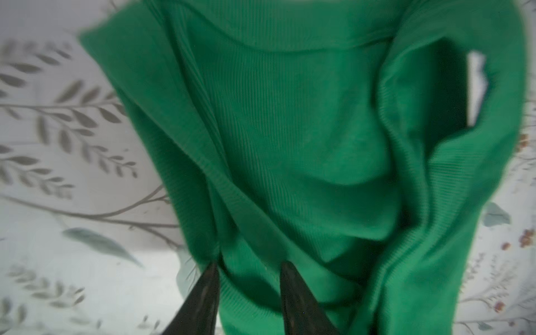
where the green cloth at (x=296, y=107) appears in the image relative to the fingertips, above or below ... above
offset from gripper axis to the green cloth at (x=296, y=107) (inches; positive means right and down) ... [0.9, -2.8]
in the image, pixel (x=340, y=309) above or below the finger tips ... below
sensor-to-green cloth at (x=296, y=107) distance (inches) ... 3.7
